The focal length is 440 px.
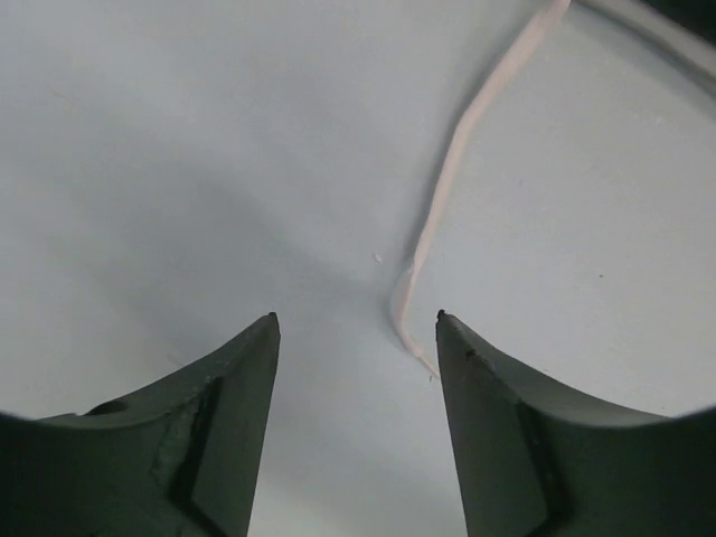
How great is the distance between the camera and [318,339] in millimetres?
220

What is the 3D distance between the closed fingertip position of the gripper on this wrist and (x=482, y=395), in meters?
0.063

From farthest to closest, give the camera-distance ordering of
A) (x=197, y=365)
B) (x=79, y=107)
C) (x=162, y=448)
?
1. (x=79, y=107)
2. (x=197, y=365)
3. (x=162, y=448)

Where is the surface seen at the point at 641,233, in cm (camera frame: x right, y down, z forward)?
(12.5, -1.7, 19.3)

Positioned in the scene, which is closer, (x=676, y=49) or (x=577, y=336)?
(x=676, y=49)

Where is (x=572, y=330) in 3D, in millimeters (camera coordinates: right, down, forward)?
(101, 28, 209)

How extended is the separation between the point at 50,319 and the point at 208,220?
0.105 metres

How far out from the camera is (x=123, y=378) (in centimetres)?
23.5

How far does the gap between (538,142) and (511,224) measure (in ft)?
0.118

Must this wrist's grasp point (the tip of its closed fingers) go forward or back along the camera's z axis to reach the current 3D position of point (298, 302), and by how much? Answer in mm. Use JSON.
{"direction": "forward", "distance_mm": 65}

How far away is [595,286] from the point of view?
0.662ft

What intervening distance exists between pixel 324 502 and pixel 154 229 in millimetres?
178

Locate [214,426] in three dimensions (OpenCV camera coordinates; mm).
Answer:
(-28, 29, 83)

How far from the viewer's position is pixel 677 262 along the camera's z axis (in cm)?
19.6

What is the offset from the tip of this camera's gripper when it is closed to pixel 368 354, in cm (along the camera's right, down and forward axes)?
(0.5, 2.4, 7.1)

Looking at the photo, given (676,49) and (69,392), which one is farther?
(69,392)

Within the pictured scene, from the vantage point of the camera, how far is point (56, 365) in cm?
23.5

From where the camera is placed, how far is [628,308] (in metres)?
0.204

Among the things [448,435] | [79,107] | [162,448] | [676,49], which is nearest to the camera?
[162,448]

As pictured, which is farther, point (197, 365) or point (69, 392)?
point (69, 392)

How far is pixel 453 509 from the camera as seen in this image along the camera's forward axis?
9.74 inches

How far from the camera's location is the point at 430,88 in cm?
18.0

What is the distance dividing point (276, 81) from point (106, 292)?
0.135 m

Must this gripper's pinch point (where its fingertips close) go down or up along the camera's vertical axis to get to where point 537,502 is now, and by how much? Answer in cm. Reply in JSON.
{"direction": "down", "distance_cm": 1.8}

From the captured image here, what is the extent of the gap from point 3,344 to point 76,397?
47 mm

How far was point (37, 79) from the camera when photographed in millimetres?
189
